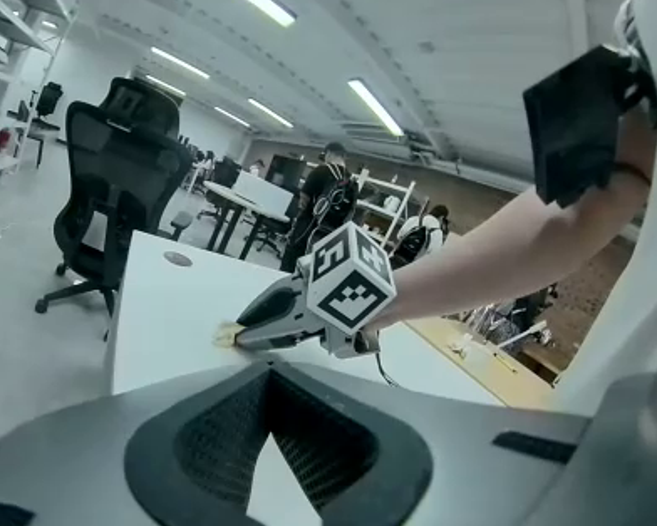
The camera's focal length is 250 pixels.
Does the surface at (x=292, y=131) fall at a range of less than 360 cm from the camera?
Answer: No.
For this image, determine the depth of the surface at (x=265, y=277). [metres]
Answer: Its depth is about 0.598 m.
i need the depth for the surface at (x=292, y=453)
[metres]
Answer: It's roughly 0.093 m from the lens.
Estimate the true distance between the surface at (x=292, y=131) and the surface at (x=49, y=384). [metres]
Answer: Looks like 5.591 m.
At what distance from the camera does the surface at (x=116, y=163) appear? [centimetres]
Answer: Somewhere near 62.0 cm.
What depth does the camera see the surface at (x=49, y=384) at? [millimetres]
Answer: Its depth is about 537 mm.
